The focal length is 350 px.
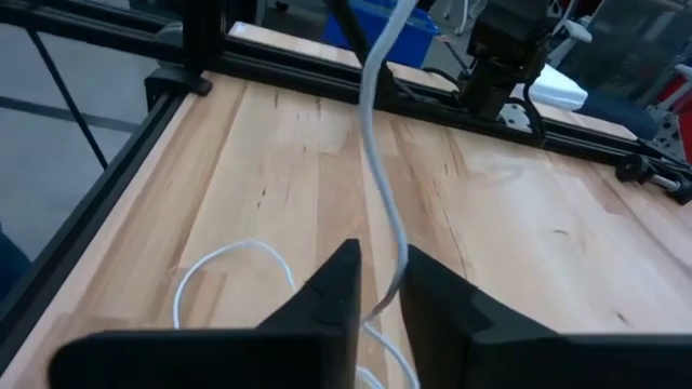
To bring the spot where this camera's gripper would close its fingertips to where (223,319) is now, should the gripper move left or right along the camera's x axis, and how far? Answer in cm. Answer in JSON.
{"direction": "left", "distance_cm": 8.2}

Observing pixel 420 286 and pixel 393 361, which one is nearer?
pixel 420 286

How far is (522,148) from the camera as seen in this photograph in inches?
18.86

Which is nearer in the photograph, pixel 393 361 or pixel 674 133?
pixel 393 361

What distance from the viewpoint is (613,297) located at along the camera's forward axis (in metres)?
0.304

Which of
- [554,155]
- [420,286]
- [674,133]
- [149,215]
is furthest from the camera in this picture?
[674,133]

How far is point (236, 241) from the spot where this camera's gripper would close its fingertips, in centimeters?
15.8

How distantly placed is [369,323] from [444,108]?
32.5cm

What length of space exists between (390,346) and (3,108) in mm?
1730

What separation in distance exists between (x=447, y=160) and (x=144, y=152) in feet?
0.988

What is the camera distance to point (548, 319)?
0.266 meters

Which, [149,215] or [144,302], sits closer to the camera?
[144,302]

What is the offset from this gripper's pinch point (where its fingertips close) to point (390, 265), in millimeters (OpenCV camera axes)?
(22, 33, 153)

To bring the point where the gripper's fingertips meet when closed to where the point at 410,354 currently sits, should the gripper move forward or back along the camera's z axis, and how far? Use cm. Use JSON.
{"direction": "forward", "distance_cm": 10.5}

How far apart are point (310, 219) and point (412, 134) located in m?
0.204

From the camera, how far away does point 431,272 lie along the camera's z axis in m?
0.083

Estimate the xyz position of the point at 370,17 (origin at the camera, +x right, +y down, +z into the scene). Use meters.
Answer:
(0.104, -0.823, 1.607)

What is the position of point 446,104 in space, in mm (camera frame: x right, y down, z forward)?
(135, -127, 482)

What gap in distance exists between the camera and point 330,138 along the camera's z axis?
0.366 metres

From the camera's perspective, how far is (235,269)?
22.4 centimetres

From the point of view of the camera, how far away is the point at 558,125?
0.530 meters

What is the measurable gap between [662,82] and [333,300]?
260.1 centimetres

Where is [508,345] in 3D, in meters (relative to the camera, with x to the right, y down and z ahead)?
(0.022, 0.021, 0.048)

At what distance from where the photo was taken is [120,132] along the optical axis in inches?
53.09

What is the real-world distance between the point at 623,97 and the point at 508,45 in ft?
6.631

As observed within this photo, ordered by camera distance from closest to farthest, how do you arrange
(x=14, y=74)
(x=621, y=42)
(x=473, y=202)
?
(x=473, y=202)
(x=14, y=74)
(x=621, y=42)

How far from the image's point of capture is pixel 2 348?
0.532ft
